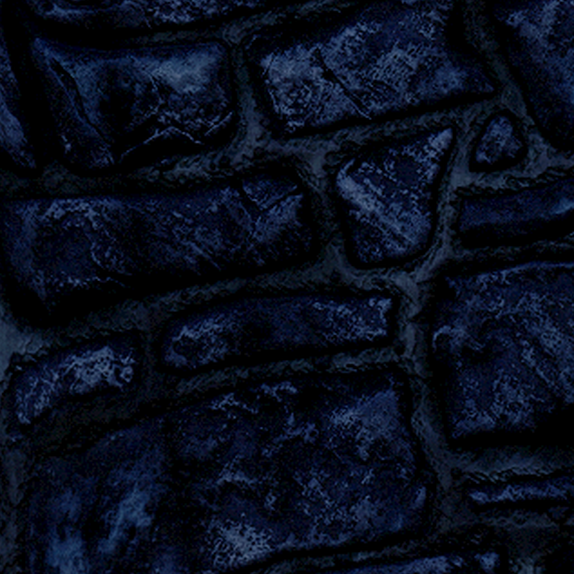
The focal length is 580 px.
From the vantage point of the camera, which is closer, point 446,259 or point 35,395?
point 35,395

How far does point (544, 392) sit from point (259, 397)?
2.84 feet

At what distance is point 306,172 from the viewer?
1.81m

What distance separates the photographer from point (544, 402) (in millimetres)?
1719

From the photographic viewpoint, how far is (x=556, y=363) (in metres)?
1.70

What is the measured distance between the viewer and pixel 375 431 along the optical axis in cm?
184

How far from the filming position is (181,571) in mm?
1854

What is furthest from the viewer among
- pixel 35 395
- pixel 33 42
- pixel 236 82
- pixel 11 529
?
pixel 236 82

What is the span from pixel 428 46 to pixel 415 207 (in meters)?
0.51

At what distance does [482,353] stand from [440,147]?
0.64m

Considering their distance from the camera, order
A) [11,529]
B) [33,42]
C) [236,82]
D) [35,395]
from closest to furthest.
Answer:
1. [11,529]
2. [35,395]
3. [33,42]
4. [236,82]

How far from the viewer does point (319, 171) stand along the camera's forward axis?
5.91 ft

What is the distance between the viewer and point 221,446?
74.5 inches

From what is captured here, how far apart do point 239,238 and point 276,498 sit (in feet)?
2.68

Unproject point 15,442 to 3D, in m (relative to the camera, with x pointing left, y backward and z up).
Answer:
(0.59, -1.41, -0.33)

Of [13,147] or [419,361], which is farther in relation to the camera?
[419,361]

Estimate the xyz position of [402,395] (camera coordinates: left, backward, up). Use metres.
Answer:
(-0.36, -1.81, -0.32)

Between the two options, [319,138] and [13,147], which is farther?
[319,138]

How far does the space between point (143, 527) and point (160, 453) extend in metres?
0.19

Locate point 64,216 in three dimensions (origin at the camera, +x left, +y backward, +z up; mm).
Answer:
(600, -1640, 205)

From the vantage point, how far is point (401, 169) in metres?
1.74

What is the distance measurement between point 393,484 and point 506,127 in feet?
3.74

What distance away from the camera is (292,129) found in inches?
71.1
